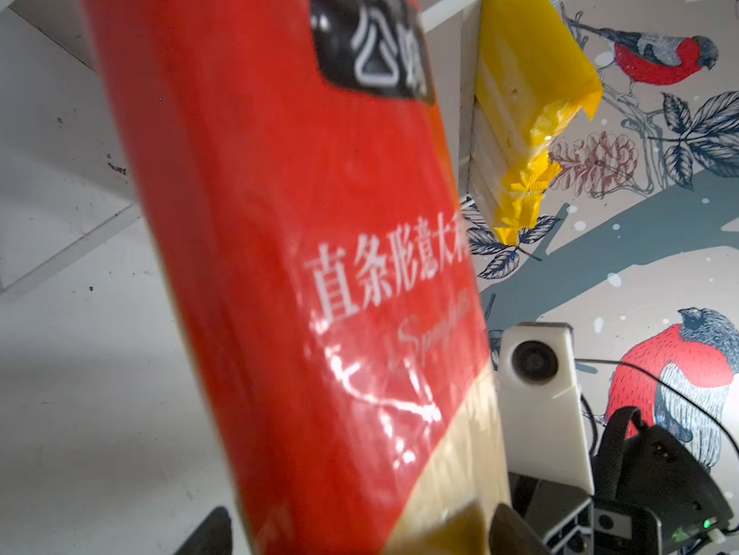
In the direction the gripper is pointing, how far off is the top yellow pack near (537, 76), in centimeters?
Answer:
15
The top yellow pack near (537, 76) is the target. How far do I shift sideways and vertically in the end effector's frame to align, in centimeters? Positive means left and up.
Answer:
(-9, 10)
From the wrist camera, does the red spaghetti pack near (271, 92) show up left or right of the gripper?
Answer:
left
